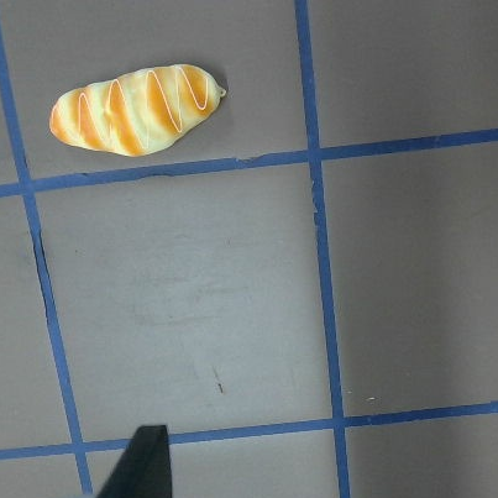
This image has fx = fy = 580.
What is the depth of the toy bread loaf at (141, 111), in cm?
44.9
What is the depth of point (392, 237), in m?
0.487
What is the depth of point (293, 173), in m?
0.474
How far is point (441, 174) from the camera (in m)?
0.474
